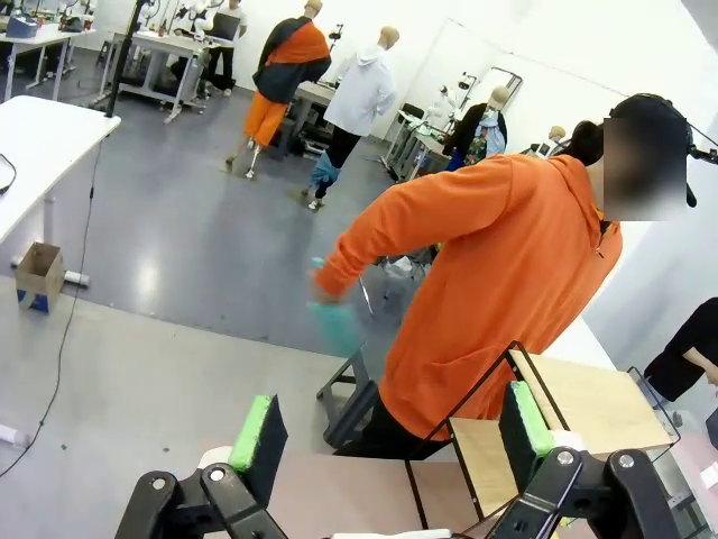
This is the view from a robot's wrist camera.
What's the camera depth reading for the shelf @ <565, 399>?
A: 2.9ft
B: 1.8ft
B: 1.8ft
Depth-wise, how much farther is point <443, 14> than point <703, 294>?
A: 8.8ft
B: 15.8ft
A: 8.8ft
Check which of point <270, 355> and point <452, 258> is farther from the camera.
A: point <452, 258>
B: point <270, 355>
B: point <270, 355>
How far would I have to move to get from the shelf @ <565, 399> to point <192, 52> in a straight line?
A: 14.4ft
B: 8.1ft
A: 14.4ft
